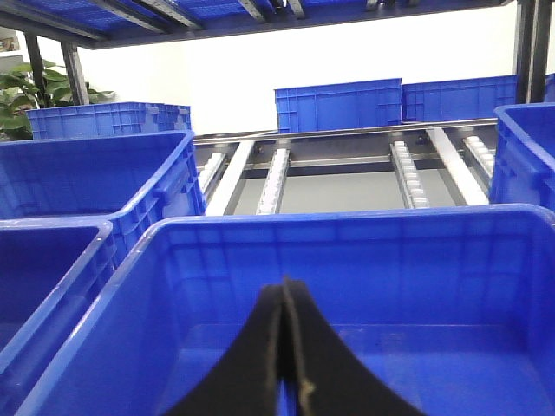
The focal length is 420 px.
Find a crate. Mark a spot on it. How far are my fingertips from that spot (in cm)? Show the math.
Where the fingertips would meet: at (283, 314), depth ≈ 11.7 cm
Crate: at (370, 103), depth ≈ 131.2 cm
Forward = object depth - fingertip depth = 131.2 - 11.7 = 119.5 cm
Right of the fingertips ≈ 27.6 cm
Down from the fingertips ≈ -32.6 cm
Straight-line distance = √(forward² + right² + down²) = √(119.5² + 27.6² + (-32.6)²) = 126.9 cm
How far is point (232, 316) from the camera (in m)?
0.534
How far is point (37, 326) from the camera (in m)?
0.369
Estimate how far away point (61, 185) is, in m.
0.843
